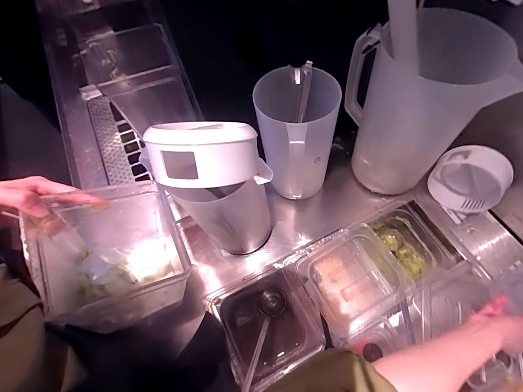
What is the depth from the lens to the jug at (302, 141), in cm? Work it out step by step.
Edges: (284, 66), (312, 196)
Actual span across the line of sight ≈ 25.1 cm
Apparent span = √((312 - 284)² + (196 - 66)²) = 133 px
Focal length ≈ 250 px
Depth = focal length · actual span / apparent span = 250 · 25.1 / 133 = 47.2 cm
